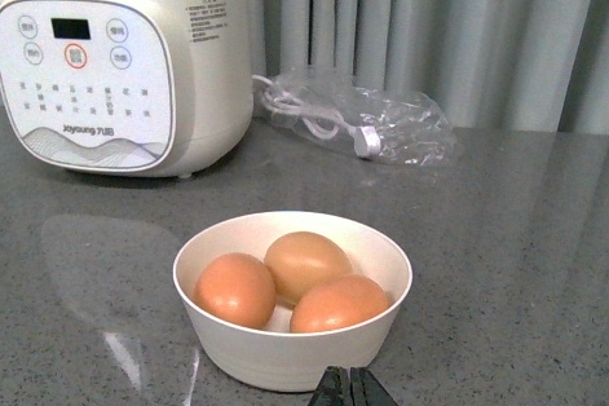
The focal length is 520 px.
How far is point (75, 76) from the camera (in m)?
0.41
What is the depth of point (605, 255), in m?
0.38
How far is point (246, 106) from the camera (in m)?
0.52
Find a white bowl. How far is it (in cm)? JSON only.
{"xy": [270, 357], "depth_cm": 22.5}
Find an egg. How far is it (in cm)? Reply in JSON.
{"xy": [235, 286], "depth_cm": 25.8}
